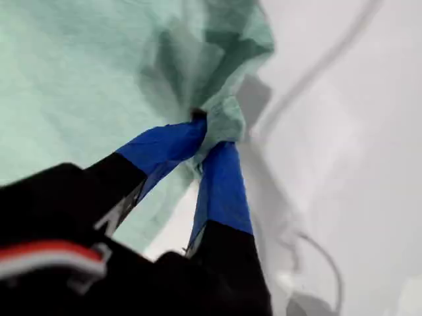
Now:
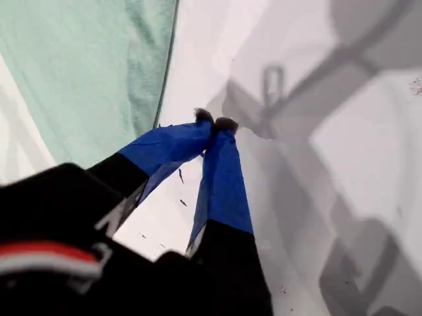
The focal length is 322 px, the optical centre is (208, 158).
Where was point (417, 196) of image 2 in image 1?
[322, 249]
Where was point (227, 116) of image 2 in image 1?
hidden
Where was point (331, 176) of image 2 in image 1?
[280, 241]
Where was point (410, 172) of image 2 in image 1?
[318, 239]
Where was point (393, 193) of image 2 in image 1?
[311, 248]
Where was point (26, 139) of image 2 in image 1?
out of view
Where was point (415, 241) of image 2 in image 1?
[324, 269]
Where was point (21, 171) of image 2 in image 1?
out of view
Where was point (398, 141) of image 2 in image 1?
[311, 226]
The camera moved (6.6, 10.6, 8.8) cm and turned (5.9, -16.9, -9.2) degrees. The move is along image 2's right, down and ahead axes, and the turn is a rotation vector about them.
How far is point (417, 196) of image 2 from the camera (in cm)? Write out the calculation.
Same point in image 1: (322, 249)
Lens distortion: small
Corrected for the turn = (322, 249) rotated by (-5.9, 16.9, 9.2) degrees = (429, 335)
Parallax in y = 335 - 196 = 139 px
Pixels from centre = 335 - 158 = 177 px
Depth = (focal length * move down - pixels from centre * move ahead) / parallax = (322 * 10.6 - 177 * 8.8) / 139 = (3413.2 - 1557.6) / 139 = 1855.6 / 139 = 13.3 cm
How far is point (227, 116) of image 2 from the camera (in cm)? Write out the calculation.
Same point in image 1: hidden, so can't triangulate
Depth by eye ≈ 18.2 cm
